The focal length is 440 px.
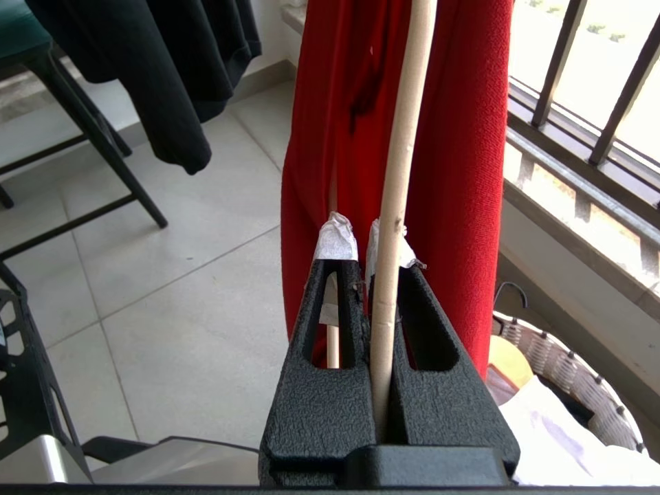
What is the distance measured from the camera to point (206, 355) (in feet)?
3.23

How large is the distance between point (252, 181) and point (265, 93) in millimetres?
425

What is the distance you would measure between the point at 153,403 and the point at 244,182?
2.130 ft

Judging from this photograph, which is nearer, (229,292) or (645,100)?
(645,100)

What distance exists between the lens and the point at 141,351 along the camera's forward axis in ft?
3.31

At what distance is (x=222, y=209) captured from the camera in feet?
4.09

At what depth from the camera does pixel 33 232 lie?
127.6 centimetres

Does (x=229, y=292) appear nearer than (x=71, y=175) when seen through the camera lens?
Yes

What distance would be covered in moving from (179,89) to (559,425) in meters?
0.58

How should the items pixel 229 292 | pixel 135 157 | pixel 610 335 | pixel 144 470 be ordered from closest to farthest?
pixel 144 470, pixel 610 335, pixel 229 292, pixel 135 157

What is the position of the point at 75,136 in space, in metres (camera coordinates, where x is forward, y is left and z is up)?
(1.332, 0.768, 0.336)

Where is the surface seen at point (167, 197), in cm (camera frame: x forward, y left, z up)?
(130.5, 47.8, 14.7)

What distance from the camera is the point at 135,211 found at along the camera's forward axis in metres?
1.28

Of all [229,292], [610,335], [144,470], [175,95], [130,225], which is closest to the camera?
[175,95]

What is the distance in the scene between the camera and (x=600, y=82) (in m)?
0.72

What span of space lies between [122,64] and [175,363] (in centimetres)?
68.8

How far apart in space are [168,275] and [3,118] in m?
0.64

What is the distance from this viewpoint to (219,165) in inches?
53.91

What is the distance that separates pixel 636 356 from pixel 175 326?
0.93m

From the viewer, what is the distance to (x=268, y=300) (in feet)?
3.46

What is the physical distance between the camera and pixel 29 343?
0.50 metres

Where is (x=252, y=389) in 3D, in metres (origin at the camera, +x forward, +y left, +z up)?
(0.928, 0.161, -0.295)
